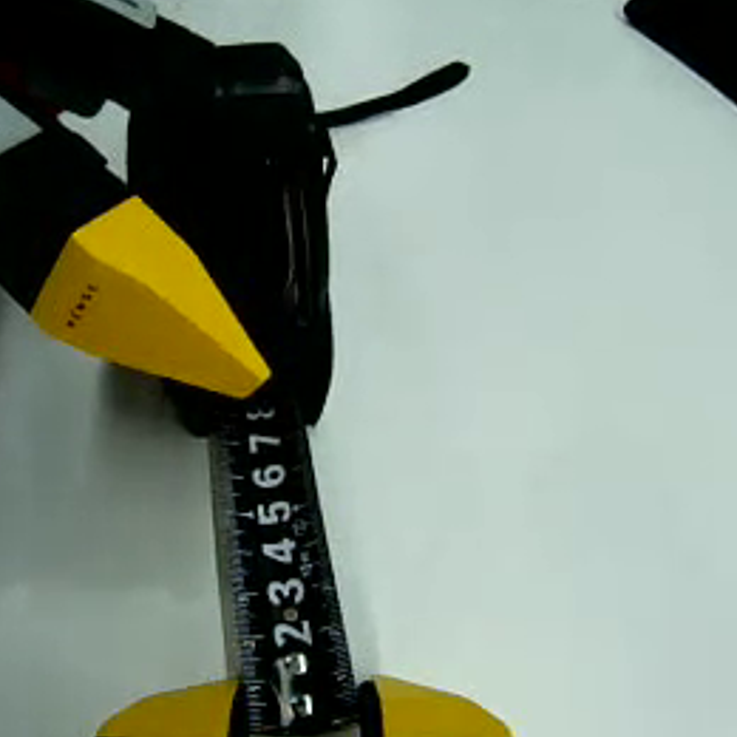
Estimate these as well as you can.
In this image, is the tape measure at 284,622 narrower than 2 inches?
Yes

depth of the tape measure at 284,622
Round it.
5 inches

